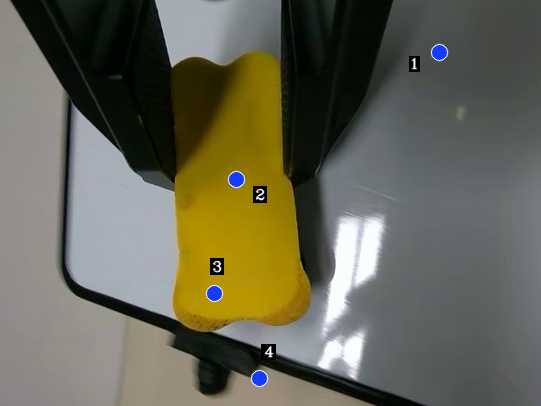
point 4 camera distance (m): 0.11
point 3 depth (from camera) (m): 0.09
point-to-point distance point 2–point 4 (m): 0.07
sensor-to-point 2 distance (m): 0.09
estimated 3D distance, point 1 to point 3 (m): 0.08
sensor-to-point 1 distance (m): 0.09
